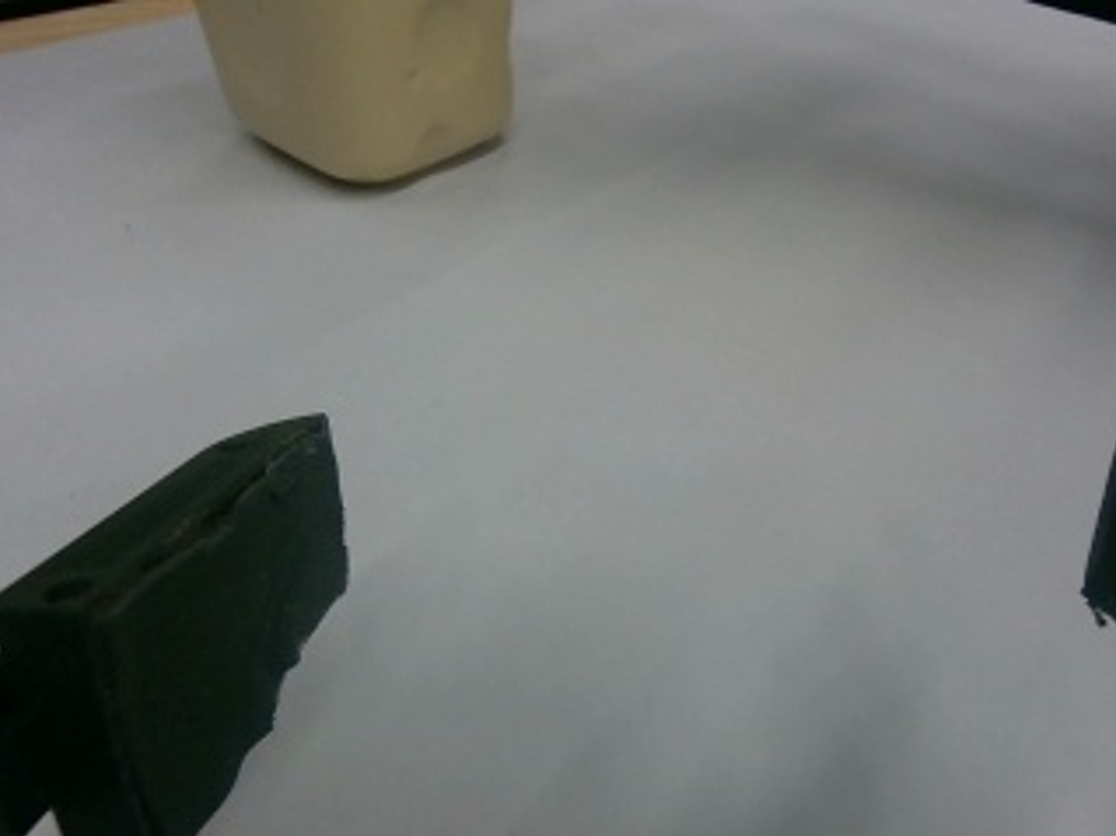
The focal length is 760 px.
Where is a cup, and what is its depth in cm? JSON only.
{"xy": [358, 78], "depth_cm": 23.0}
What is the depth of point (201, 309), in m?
0.211
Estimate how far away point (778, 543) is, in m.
0.173
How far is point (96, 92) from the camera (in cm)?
29.7
